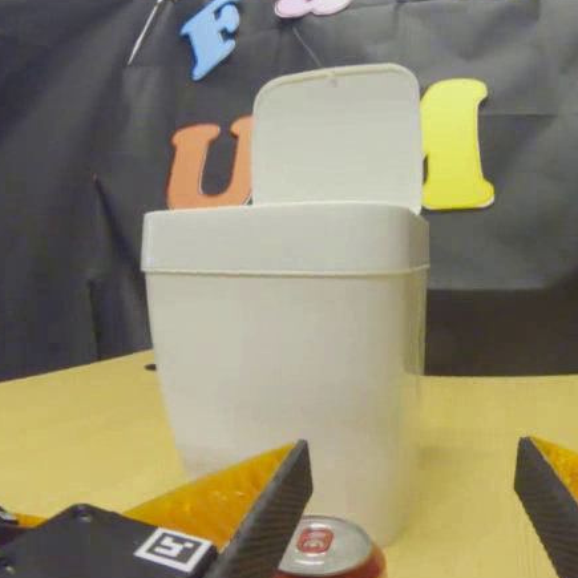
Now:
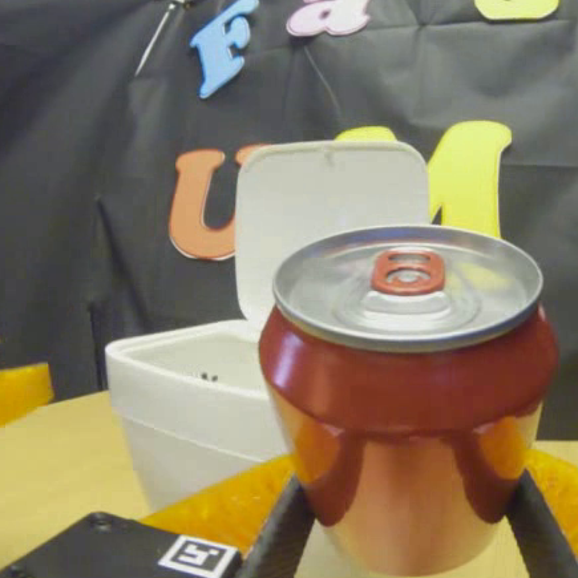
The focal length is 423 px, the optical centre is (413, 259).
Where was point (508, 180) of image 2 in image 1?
[486, 127]
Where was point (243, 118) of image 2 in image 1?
[236, 94]
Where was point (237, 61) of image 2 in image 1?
[227, 44]
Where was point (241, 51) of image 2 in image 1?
[231, 34]
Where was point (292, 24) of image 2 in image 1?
[280, 7]
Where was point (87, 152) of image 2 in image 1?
[84, 134]
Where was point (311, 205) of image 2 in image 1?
[320, 122]
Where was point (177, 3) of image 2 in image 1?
out of view
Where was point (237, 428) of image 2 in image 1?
[273, 241]
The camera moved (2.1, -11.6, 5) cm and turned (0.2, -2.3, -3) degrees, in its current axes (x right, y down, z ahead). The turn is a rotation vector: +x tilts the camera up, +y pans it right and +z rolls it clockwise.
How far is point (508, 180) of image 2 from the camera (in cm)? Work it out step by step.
In image 1: (486, 127)
Lens distortion: too large to triangulate
Estimated depth: about 73.2 cm
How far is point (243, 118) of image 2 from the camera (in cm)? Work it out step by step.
In image 1: (236, 94)
Lens distortion: too large to triangulate
Estimated depth: about 91.7 cm
